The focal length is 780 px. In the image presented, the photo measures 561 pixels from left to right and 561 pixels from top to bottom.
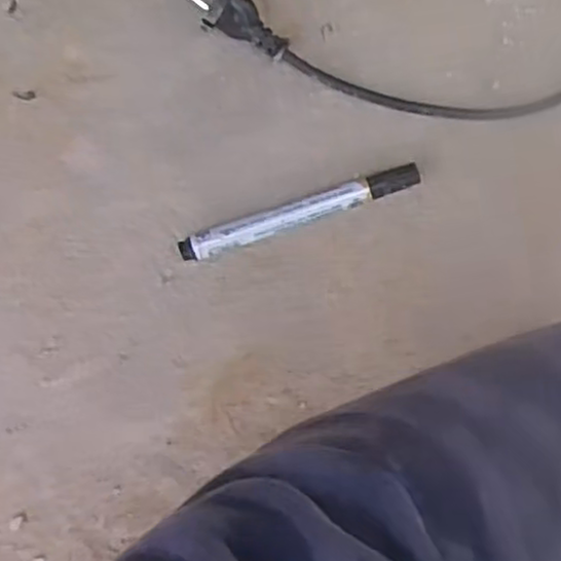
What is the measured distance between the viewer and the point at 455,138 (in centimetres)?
45.1

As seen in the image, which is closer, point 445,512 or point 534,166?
point 445,512

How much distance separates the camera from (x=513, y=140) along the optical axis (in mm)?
444

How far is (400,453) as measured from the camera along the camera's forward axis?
0.643 feet

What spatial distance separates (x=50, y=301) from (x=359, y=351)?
18.1 centimetres

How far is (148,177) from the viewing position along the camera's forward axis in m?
0.461

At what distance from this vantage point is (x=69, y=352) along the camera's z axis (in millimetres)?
464

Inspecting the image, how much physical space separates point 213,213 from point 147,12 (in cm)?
12.4

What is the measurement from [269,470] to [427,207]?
27.7cm

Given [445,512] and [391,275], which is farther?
[391,275]

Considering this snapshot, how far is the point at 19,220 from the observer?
47.0cm

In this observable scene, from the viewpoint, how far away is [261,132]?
462 millimetres

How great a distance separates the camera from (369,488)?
0.192 meters

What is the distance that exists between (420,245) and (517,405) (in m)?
0.254

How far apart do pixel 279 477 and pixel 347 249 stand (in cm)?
26.3

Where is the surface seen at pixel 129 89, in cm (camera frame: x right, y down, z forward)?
(-8.7, -11.2, 46.0)

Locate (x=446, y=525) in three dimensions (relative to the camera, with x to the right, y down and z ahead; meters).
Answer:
(0.042, 0.061, 0.192)

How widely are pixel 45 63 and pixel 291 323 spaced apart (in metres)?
0.210

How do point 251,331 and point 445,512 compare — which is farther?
point 251,331

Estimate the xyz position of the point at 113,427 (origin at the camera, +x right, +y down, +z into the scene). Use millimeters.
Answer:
(-95, 85, 459)

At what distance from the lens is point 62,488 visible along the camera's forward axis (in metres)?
0.463
